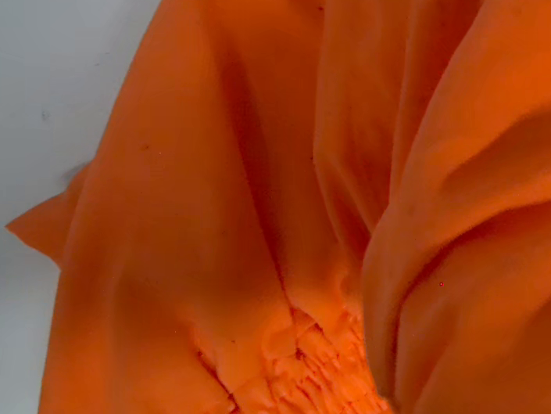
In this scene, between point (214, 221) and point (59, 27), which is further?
point (59, 27)

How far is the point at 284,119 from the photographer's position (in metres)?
0.21

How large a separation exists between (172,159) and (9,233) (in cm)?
10.3

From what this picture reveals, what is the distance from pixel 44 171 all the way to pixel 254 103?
0.11 m

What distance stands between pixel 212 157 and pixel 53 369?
9.2cm

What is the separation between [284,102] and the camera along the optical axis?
0.21 metres

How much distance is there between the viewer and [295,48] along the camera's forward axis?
8.26 inches

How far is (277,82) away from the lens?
0.21 metres

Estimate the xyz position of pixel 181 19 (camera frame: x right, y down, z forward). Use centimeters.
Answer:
(-3.4, -6.8, 22.1)

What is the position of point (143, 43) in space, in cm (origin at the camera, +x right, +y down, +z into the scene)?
(-4.8, -6.1, 22.8)

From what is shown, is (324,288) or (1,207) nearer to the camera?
(324,288)

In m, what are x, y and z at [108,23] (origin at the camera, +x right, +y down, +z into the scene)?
(-0.071, -0.079, 0.269)

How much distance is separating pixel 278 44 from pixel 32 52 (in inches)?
4.99

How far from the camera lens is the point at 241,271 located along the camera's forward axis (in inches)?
8.20

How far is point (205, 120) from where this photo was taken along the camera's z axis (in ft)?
0.71

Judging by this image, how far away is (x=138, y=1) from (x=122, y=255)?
0.368ft

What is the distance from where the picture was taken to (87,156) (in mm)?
273

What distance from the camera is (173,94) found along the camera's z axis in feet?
0.73

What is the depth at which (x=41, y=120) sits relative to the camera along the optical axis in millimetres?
280

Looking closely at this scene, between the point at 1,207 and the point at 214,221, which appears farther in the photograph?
the point at 1,207

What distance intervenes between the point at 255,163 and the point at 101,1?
0.12 m
